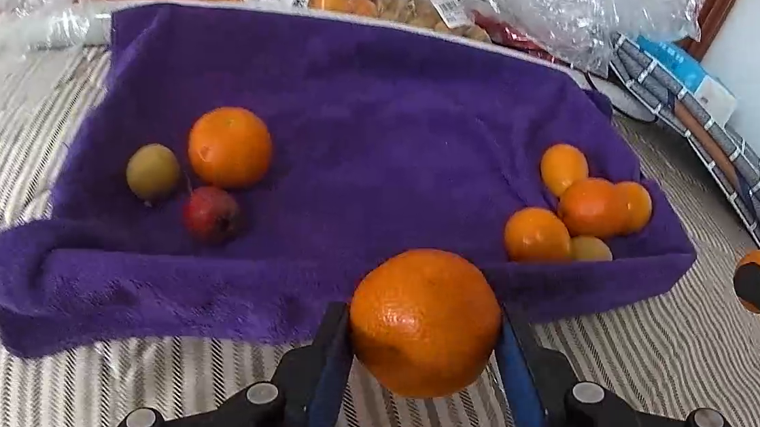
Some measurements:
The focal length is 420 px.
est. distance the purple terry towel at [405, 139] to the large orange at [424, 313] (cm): 16
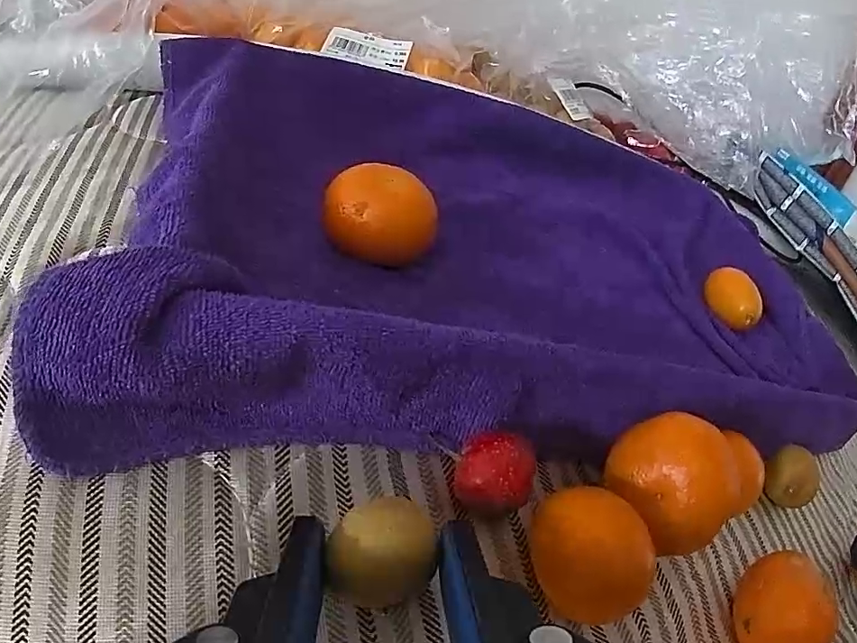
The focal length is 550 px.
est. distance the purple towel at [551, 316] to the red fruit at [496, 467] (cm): 10
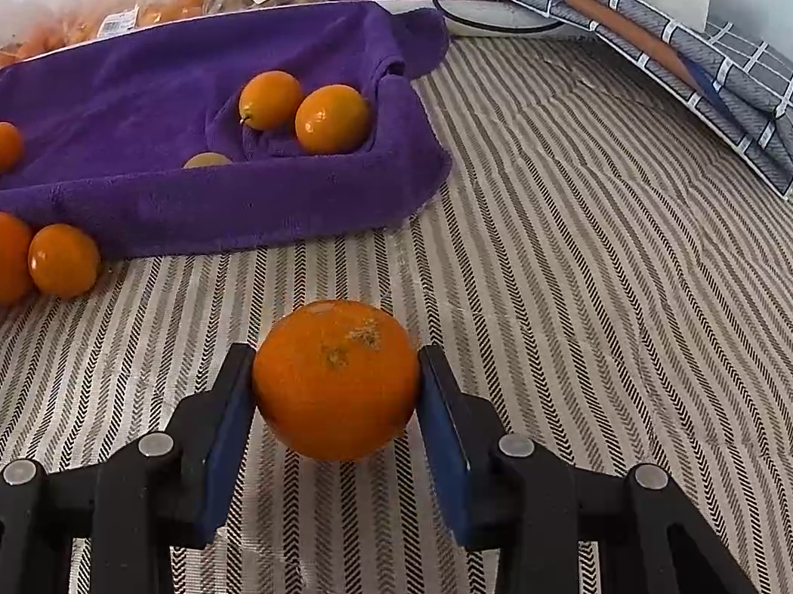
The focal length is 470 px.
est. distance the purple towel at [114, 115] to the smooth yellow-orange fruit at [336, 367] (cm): 26
